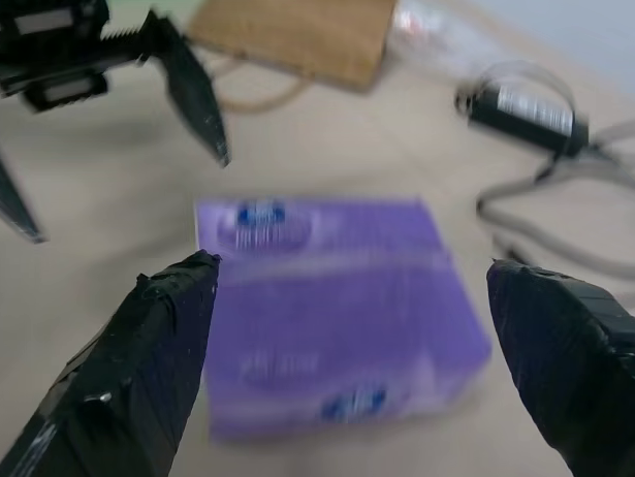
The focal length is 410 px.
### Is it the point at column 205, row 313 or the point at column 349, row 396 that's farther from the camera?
The more distant is the point at column 349, row 396.

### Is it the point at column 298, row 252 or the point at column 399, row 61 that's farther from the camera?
The more distant is the point at column 399, row 61.

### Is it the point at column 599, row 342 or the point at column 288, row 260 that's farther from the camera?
The more distant is the point at column 288, row 260.

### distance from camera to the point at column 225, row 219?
I'd say 6.9 inches.

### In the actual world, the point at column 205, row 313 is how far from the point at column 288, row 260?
The distance is about 3.2 inches.

